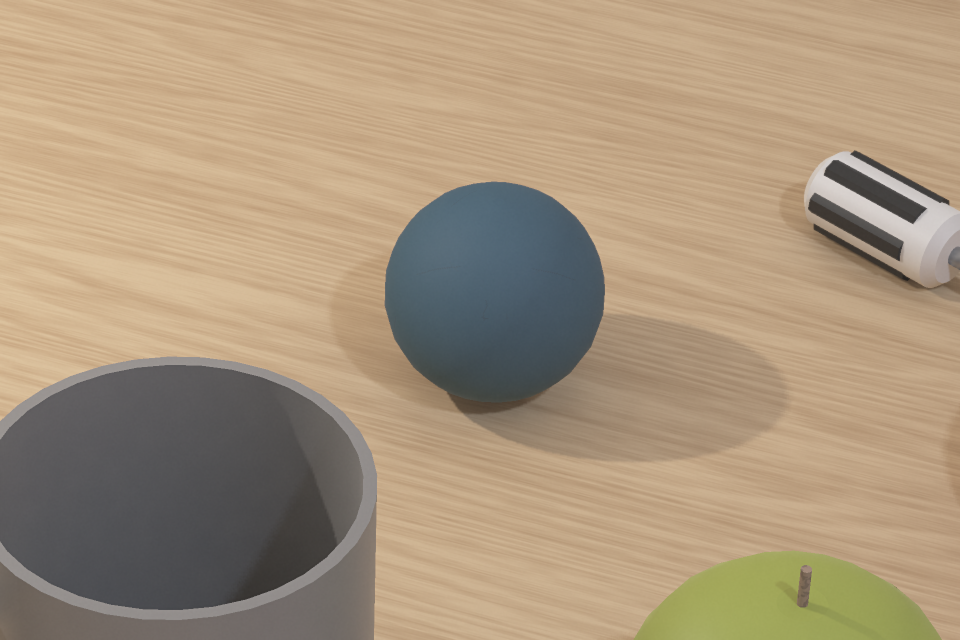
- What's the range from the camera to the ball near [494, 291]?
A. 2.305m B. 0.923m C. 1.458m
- B. 0.923m
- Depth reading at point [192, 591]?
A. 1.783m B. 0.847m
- B. 0.847m
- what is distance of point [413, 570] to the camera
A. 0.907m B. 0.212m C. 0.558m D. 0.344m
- A. 0.907m
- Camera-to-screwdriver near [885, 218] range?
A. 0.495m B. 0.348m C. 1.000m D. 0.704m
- C. 1.000m
